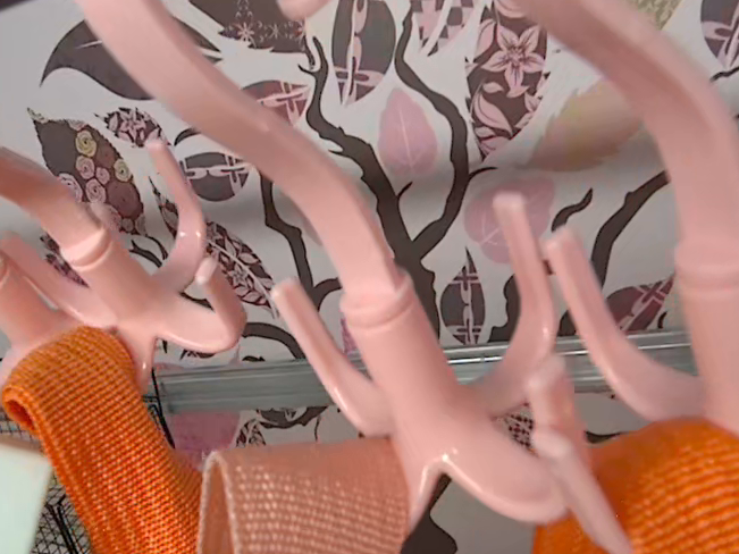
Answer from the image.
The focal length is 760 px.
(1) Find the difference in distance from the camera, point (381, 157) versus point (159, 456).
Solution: 14.8 in.
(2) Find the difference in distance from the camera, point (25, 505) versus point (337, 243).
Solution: 1.4 in.
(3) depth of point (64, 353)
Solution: 7.6 in.
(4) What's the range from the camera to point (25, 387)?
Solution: 7.1 in.
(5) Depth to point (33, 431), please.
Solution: 7.1 in.
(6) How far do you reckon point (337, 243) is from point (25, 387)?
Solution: 3.9 in.
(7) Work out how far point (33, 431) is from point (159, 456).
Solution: 1.3 in.
